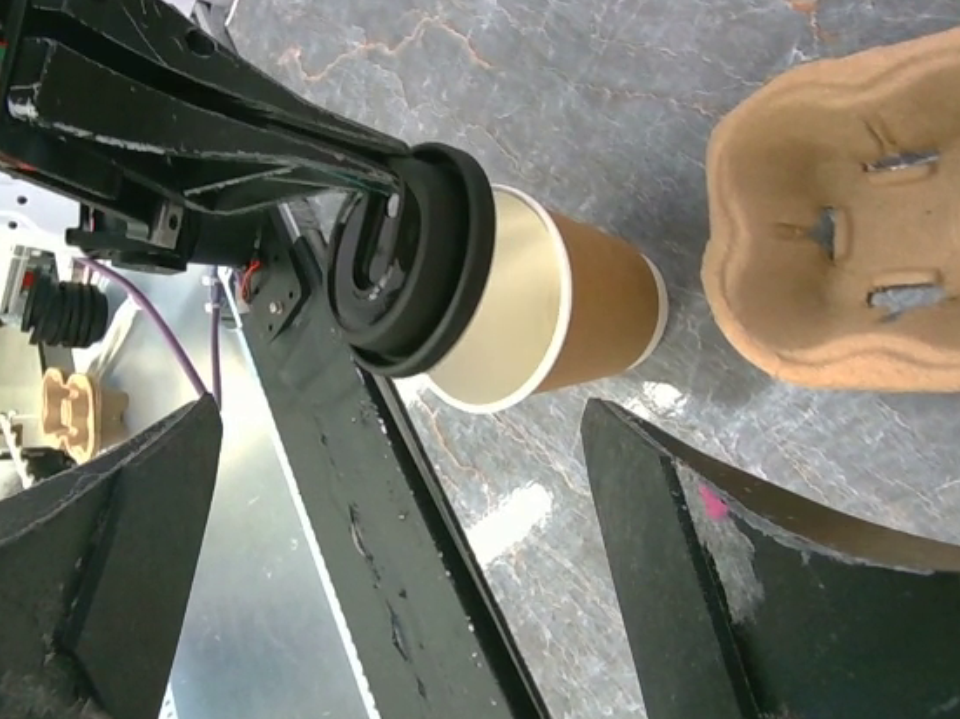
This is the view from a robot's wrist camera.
the tan cup lateral side: Right
gripper tip distance to the black lid: 9.3 cm
the tan cup depth value: 23.6 cm
